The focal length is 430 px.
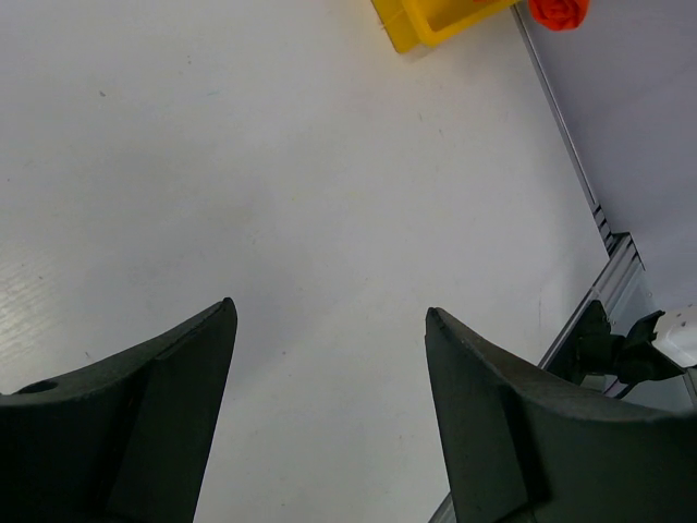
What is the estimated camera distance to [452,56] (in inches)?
22.81

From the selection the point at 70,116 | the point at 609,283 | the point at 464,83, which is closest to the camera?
the point at 70,116

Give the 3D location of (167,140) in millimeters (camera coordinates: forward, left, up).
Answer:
(366, 155, 107)

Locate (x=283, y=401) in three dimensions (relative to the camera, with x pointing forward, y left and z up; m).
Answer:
(0.410, 0.061, -0.132)

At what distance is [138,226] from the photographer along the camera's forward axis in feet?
1.146

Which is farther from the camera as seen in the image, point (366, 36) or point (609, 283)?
point (609, 283)

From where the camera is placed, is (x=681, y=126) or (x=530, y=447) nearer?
(x=530, y=447)

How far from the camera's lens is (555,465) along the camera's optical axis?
0.191 feet

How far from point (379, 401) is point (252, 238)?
0.749 ft

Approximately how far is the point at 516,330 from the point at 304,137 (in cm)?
40.7

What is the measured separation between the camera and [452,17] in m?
0.548

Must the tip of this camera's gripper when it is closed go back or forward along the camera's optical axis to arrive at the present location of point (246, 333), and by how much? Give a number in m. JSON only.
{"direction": "forward", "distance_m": 0.245}

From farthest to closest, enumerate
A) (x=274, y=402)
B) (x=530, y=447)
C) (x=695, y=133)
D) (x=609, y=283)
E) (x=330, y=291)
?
(x=609, y=283)
(x=695, y=133)
(x=330, y=291)
(x=274, y=402)
(x=530, y=447)

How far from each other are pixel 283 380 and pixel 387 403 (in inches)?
5.25

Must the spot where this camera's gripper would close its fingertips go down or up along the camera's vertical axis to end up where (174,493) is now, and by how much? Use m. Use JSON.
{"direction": "down", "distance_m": 0.036}

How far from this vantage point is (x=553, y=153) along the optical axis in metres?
0.701

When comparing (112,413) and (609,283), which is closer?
(112,413)

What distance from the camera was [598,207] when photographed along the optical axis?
0.798 meters

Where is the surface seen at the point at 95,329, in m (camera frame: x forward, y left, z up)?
(0.327, 0.195, -0.051)

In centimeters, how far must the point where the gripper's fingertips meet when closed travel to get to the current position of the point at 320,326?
29.4

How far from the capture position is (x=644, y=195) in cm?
76.4

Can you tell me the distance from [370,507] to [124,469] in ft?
1.468

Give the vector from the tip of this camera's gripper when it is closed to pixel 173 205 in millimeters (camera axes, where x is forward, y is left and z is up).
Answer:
(216, 143, 68)

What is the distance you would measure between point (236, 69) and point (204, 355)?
364 millimetres

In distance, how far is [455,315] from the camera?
1.803 feet

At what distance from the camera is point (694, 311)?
527mm

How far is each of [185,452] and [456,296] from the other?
483 millimetres
